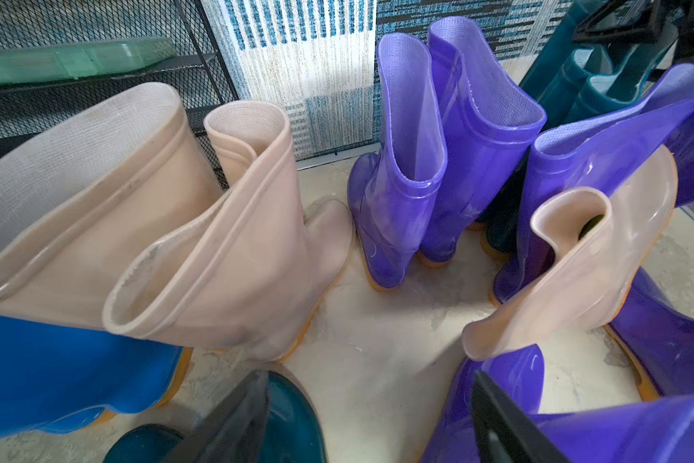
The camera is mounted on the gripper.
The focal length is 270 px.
Laterally, the beige boot located at (110,178) lies away from the gripper tips by 15.5 cm left.
In this image, the depth of the purple boot located at (395,177) is roughly 17.0 cm.
Seen from the wrist camera, the purple boot located at (395,177) is offset from the fingertips by 1.5 cm right.
